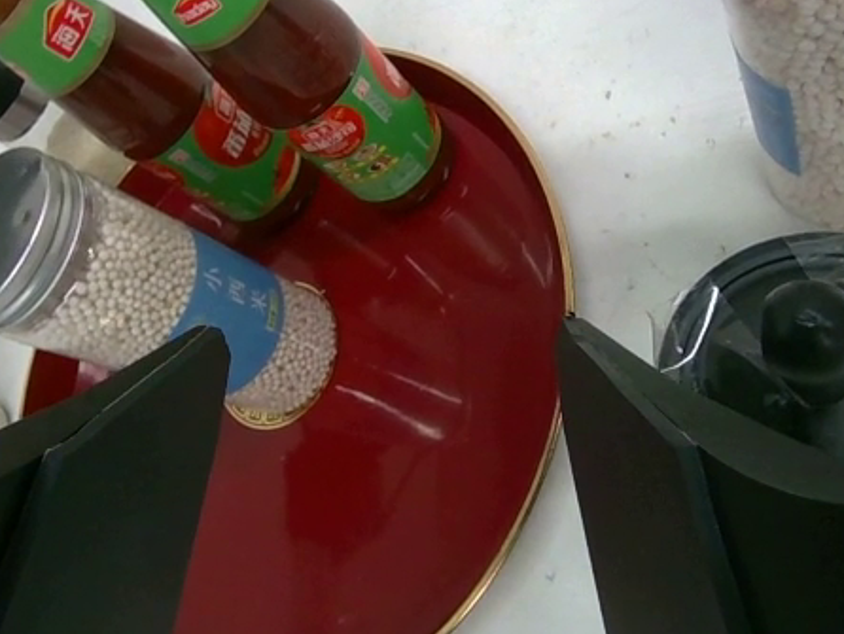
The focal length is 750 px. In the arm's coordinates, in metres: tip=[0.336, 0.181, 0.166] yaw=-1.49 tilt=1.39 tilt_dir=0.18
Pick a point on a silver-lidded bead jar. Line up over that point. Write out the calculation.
Silver-lidded bead jar: at (127, 275)
Where the gripper would land: (606, 463)
Gap right in the image ~ -0.109 m
Gap up in the image ~ 0.050 m
Image right, in the arm's axes = (cos(yaw), sin(yaw)) = (cos(-1.49), sin(-1.49)) = (0.081, -0.997)
Image up, in the arm's axes = (-sin(yaw), cos(yaw)) = (0.997, 0.081)
Move = gap right * image right + gap up * image up = -0.109 * (0.081, -0.997) + 0.050 * (0.997, 0.081) = (0.041, 0.113) m
New position = tip + move = (0.336, 0.181) + (0.041, 0.113) = (0.377, 0.294) m
Distance to move = sqrt(0.041**2 + 0.113**2) = 0.120 m
Already lined up (within 0.02 m)? 0.120 >= 0.02, so no
